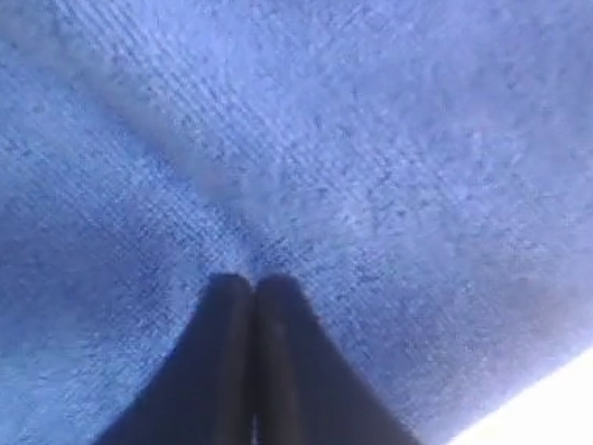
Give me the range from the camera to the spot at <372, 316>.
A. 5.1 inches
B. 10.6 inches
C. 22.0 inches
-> A
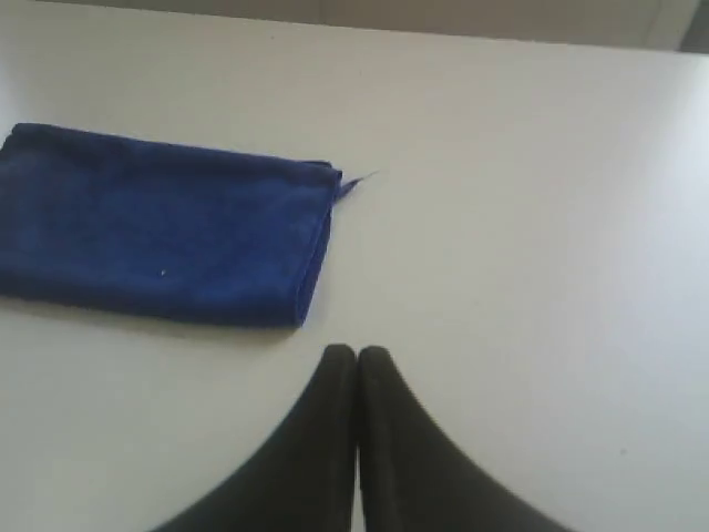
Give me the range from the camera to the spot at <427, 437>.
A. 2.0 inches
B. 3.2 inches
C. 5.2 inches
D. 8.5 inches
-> B
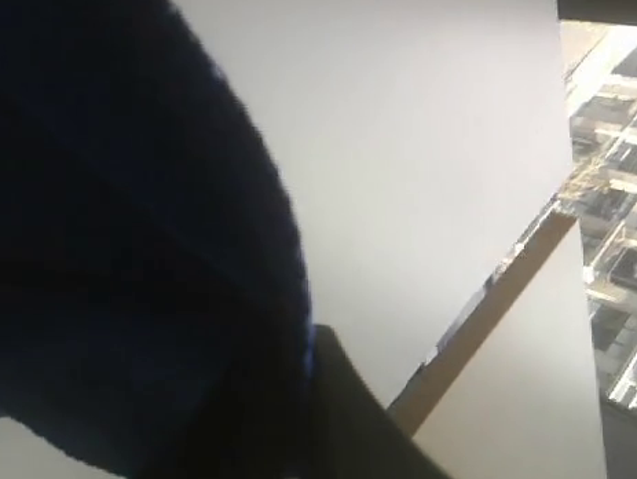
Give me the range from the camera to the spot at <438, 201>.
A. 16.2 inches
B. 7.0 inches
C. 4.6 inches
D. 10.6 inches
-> A
